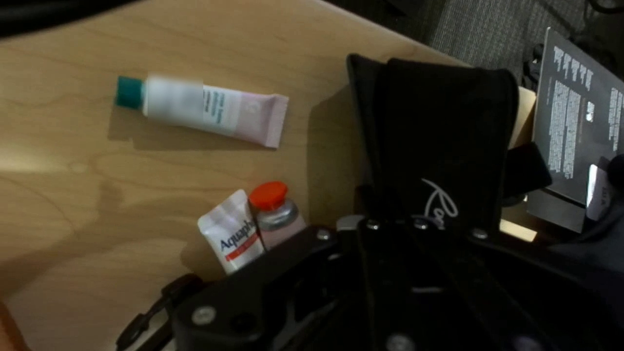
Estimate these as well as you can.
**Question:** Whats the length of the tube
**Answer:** 0.067 metres

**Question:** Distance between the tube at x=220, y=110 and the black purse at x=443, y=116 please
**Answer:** 0.100 metres

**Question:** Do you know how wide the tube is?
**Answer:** 0.018 metres

